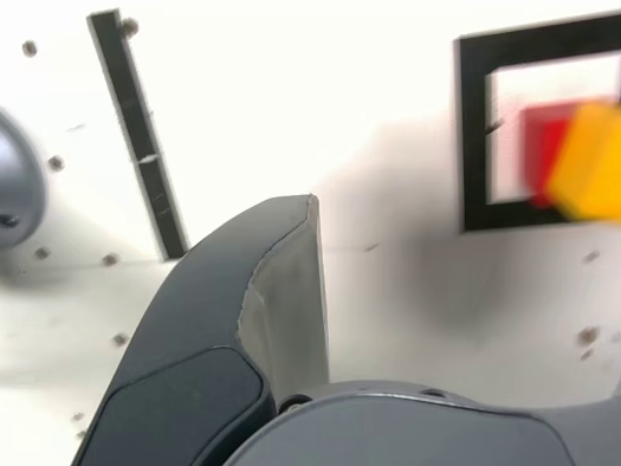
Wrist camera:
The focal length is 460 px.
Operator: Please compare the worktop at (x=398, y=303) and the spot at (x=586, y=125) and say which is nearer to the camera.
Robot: The spot at (x=586, y=125).
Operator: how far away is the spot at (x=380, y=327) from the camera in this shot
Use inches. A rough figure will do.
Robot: 12 inches.
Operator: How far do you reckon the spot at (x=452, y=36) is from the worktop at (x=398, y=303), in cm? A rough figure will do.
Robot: My estimate is 16 centimeters.
